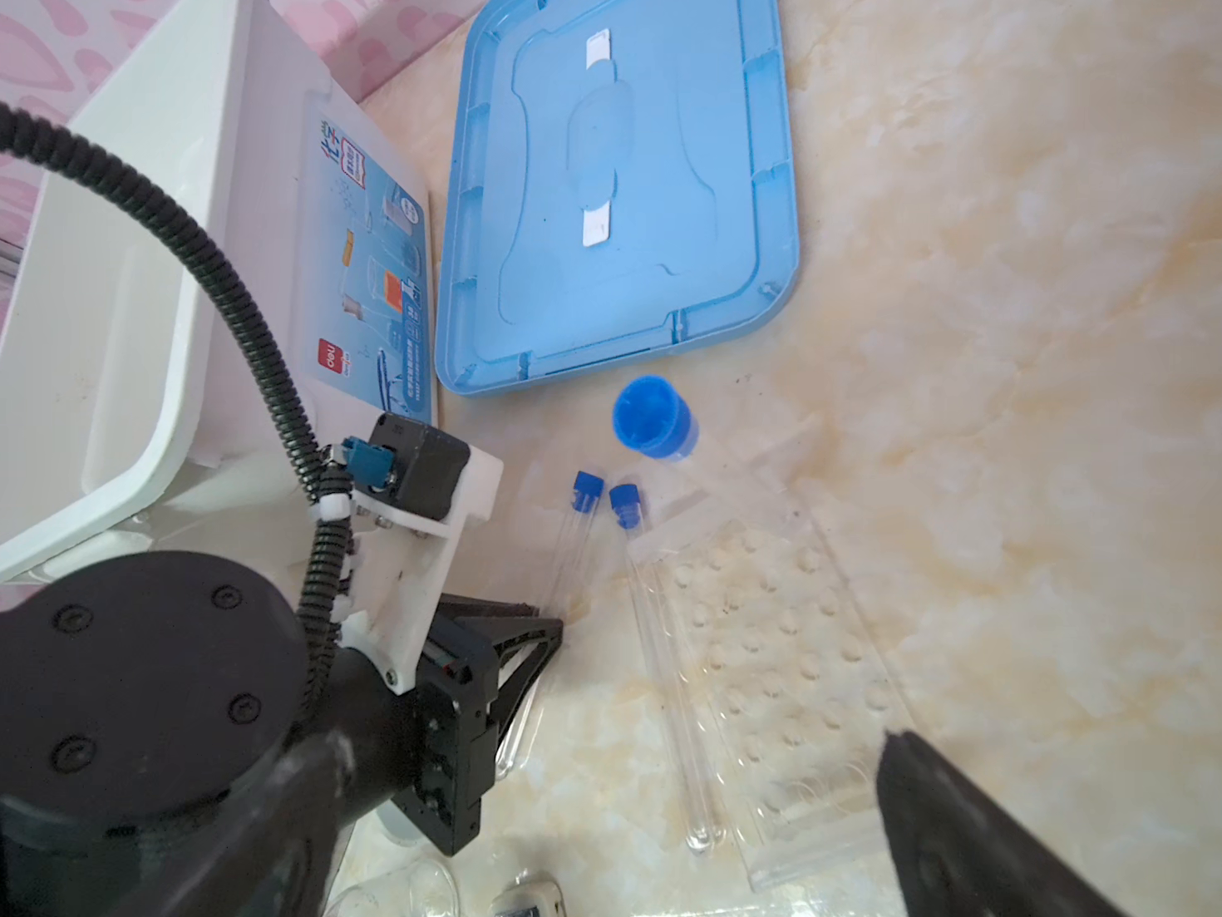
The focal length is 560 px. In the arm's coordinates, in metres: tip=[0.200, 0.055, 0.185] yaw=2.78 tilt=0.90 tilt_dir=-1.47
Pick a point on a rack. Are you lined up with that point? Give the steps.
Rack: at (788, 664)
Going straight down, the gripper lands at: (803, 688)
Error right in the image ≈ -0.006 m
Error up in the image ≈ 0.010 m
Image right, in the arm's axes = (cos(yaw), sin(yaw)) = (cos(2.78), sin(2.78)) = (-0.935, 0.354)
Image up, in the arm's axes = (-sin(yaw), cos(yaw)) = (-0.354, -0.935)
Move = error right · image right + error up · image up = -0.006 · (-0.935, 0.354) + 0.010 · (-0.354, -0.935) = (0.002, -0.011) m
Goal = tip + move = (0.200, 0.055) + (0.002, -0.011) = (0.202, 0.044) m
Distance to move = √(0.002² + (-0.011)²) = 0.011 m
Lined up (within 0.02 m)? 0.011 < 0.02, so yes
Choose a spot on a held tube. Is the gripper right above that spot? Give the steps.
Held tube: at (572, 542)
Going straight down, the gripper lands at: (803, 688)
Error right in the image ≈ -0.118 m
Error up in the image ≈ 0.070 m
Image right, in the arm's axes = (cos(yaw), sin(yaw)) = (cos(2.78), sin(2.78)) = (-0.935, 0.354)
Image up, in the arm's axes = (-sin(yaw), cos(yaw)) = (-0.354, -0.935)
Move = error right · image right + error up · image up = -0.118 · (-0.935, 0.354) + 0.070 · (-0.354, -0.935) = (0.086, -0.107) m
Goal = tip + move = (0.200, 0.055) + (0.086, -0.107) = (0.286, -0.052) m
Distance to move = √(0.086² + (-0.107)²) = 0.137 m
Lined up (within 0.02 m)? 0.137 ≥ 0.02, so no
